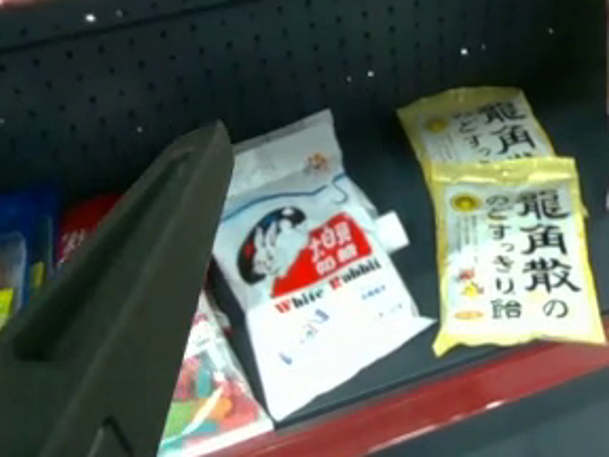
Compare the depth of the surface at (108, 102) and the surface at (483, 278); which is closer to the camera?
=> The surface at (483, 278)
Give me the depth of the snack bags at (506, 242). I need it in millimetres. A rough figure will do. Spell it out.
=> Five hundred fifty-eight millimetres
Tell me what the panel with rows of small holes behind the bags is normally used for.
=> A perforated panel like that is normally used for attaching hooks to hang or display items.
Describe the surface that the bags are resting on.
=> The bags are on a dark store-style shelf with a red front edge.
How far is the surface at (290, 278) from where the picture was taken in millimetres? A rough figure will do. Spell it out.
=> Five hundred forty-eight millimetres
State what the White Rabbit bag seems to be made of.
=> It seems to be made of thin, flexible plastic.
